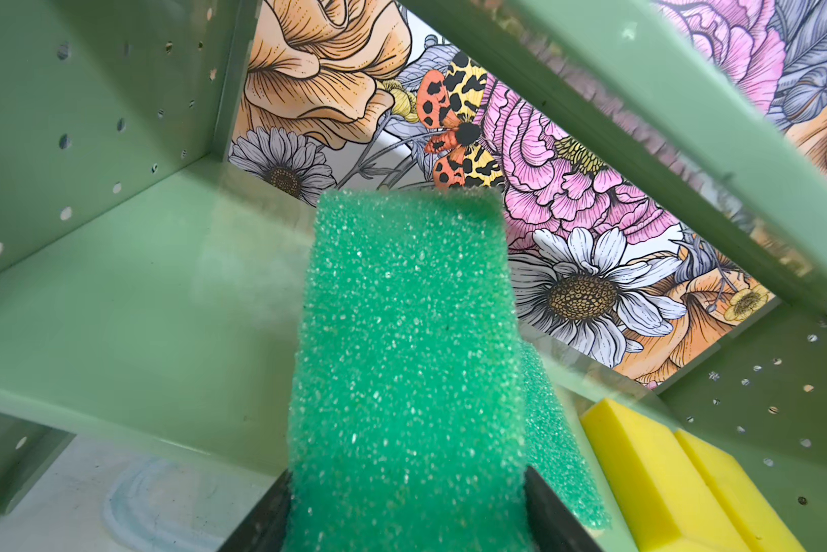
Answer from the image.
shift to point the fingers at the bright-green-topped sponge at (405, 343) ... left by 0.0 cm, then up by 3.3 cm
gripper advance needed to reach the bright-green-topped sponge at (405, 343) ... 1.9 cm
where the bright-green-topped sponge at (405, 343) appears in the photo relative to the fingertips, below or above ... above
